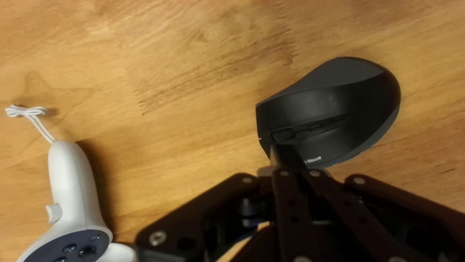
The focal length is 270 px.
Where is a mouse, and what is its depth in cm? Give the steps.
Pixel: (330, 115)
Edge pixels: (306, 75), (355, 156)
Apparent size = sqrt((355 - 306)^2 + (156 - 75)^2) = 95 px
Actual size ≈ 6.4 cm
Distance from the camera = focal length * actual size / apparent size = 270 * 6.4 / 95 = 18.2 cm
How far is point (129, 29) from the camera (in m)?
0.215
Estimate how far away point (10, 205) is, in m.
0.262
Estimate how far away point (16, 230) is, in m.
0.267
